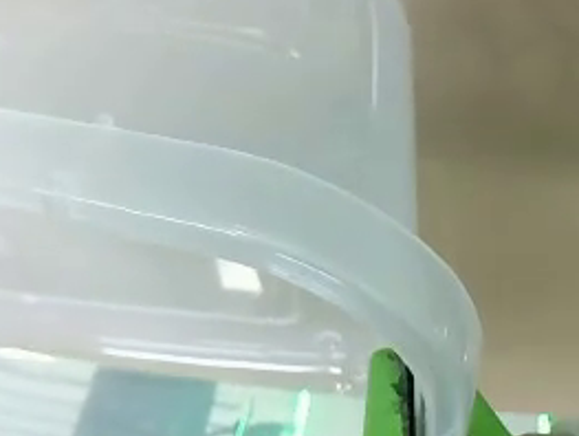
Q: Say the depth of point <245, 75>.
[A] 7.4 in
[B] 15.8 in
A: A
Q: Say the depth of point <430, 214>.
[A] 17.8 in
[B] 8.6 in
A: B
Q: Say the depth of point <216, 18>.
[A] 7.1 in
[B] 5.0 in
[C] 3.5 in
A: A
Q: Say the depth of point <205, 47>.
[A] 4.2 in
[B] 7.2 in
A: B
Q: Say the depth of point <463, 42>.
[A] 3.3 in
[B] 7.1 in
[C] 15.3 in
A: B
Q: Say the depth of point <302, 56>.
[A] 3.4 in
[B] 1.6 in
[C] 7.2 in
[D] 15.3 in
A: C
